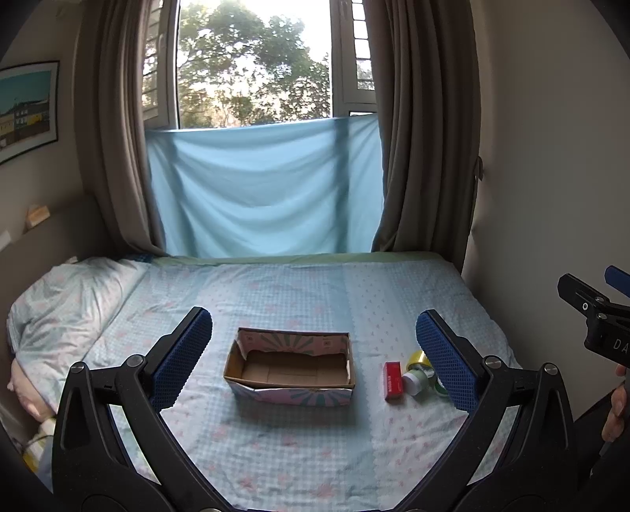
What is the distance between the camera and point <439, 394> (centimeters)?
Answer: 50.0 cm
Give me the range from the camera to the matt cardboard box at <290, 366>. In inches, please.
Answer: 24.8 in
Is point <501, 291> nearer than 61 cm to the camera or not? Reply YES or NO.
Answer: NO
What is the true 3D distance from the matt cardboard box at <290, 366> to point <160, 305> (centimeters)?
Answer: 61.4 cm
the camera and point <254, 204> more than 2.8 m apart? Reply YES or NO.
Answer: NO
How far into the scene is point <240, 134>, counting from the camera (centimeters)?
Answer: 109.2 cm
